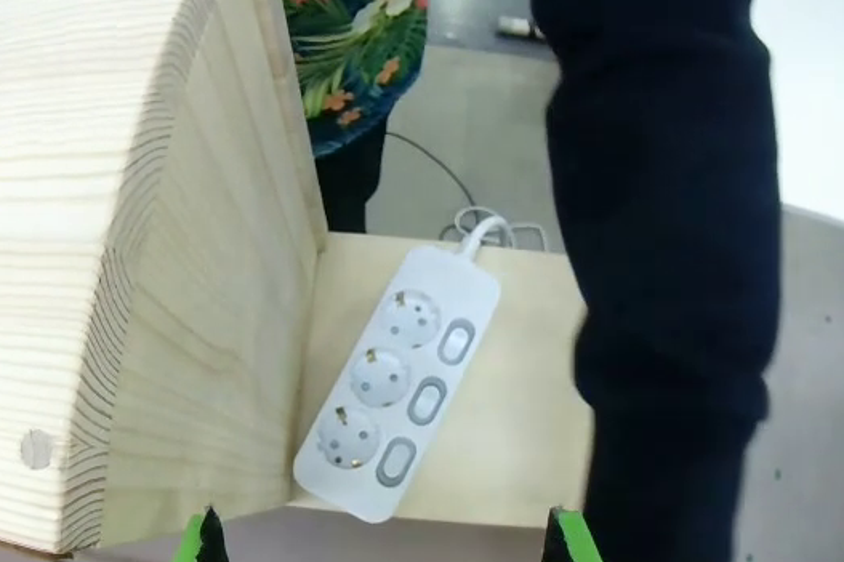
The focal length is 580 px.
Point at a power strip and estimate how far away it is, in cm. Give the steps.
Position in the image: (381, 415)
Endpoints: (335, 505), (469, 248)
Apparent size = sqrt((469 - 335)^2 + (505 - 248)^2) = 290 px
Real size: about 18.9 cm
Depth = focal length * real size / apparent size = 580 * 18.9 / 290 = 37.8 cm
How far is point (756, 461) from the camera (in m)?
1.291
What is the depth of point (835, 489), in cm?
127.1
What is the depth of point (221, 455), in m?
0.218
